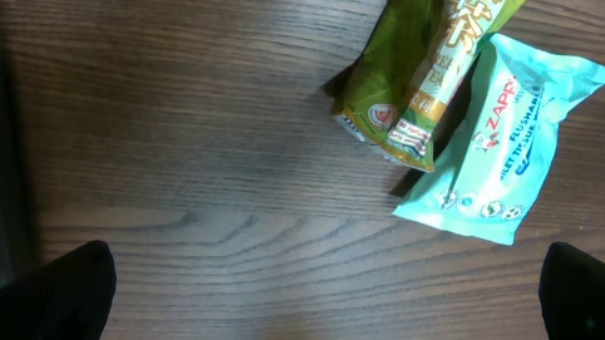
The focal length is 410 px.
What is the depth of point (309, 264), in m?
0.268
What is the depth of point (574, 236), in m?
0.284
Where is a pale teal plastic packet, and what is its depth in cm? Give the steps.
Position in the image: (471, 200)
Edge pixels: (458, 233), (552, 54)
Apparent size = √((552 − 458)² + (233 − 54)²) = 202 px
Actual size ≈ 11.6 cm
Depth = focal length × actual size ÷ apparent size = 410 × 11.6 ÷ 202 = 23.5 cm
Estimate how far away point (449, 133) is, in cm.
24.8
